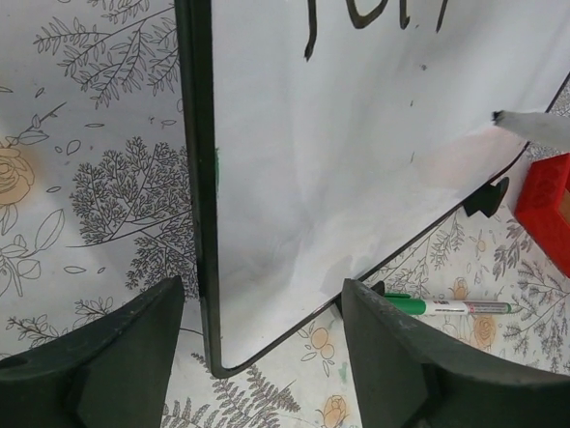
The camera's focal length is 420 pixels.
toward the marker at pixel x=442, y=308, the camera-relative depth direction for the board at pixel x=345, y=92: farther
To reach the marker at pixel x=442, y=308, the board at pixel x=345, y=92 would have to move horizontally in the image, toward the right.
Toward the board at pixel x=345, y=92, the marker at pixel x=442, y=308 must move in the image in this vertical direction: up.
